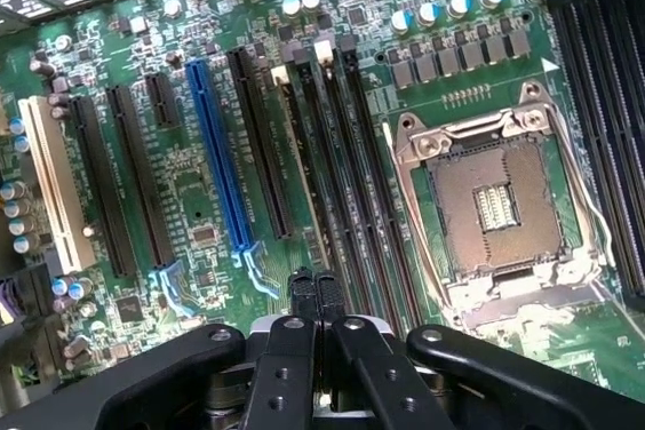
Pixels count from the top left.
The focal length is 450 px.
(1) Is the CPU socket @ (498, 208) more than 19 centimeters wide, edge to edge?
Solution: No.
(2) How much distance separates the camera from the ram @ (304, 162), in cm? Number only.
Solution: 21
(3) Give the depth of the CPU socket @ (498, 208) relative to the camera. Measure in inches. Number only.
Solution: 8
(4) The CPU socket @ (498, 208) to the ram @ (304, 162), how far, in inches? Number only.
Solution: 4
